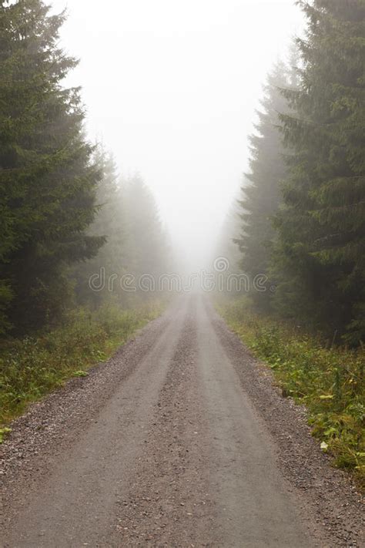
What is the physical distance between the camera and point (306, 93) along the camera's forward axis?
13.0 m

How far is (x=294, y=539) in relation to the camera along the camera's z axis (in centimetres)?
380

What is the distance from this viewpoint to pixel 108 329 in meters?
17.4

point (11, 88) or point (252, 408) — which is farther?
point (11, 88)

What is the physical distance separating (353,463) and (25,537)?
4.76m

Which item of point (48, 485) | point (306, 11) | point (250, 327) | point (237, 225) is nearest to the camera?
point (48, 485)

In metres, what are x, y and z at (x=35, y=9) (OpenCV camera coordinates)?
(-6.07, -10.86, 13.87)

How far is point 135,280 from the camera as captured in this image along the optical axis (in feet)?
124

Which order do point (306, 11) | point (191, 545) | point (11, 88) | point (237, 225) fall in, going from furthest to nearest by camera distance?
1. point (237, 225)
2. point (306, 11)
3. point (11, 88)
4. point (191, 545)

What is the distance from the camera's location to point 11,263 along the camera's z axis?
12.4 meters

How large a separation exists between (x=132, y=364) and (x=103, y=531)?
844 centimetres

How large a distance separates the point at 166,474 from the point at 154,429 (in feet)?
5.41

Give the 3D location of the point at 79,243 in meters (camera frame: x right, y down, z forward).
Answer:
(-4.71, -1.41, 15.45)

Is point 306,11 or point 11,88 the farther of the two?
point 306,11

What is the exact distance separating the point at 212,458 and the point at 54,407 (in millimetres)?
4254

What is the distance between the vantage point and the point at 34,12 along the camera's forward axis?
41.7 feet

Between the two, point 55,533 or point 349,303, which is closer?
point 55,533

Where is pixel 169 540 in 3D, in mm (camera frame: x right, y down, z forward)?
(-141, 2964, 3750)

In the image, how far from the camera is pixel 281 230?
13.6 metres

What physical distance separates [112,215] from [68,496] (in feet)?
77.4

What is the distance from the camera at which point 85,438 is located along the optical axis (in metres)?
6.39

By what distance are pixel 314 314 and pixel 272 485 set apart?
9.62 meters

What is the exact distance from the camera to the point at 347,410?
7055 millimetres
